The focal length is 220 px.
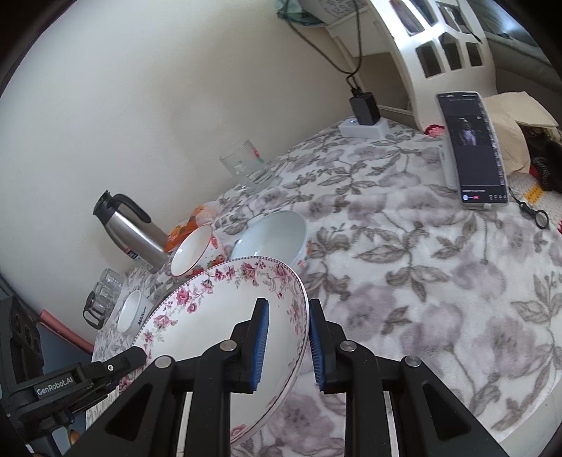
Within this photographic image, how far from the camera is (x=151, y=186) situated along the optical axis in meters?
0.57

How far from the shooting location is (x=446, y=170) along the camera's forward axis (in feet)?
0.78

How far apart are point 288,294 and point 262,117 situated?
0.55m

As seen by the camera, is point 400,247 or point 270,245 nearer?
point 400,247

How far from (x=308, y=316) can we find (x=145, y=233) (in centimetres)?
56.8

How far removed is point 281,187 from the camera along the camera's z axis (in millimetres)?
430

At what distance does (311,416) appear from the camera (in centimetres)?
15.9

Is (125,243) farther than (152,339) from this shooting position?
Yes

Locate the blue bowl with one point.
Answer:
[270, 236]

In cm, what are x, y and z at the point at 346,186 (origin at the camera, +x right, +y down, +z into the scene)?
(10.1, -10.0, 33.6)

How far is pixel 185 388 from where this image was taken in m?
0.06

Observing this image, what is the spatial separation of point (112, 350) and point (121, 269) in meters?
0.40

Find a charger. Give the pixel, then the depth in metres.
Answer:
[365, 116], 0.359 metres

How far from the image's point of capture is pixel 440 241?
0.643 ft

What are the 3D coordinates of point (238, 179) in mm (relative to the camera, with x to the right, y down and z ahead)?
(-107, -156, 469)

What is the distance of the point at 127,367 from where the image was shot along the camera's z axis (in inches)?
4.78

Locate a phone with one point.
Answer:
(474, 148)

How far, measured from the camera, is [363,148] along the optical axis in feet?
1.25

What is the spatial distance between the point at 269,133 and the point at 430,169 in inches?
17.60

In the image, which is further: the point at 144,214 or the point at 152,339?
the point at 144,214
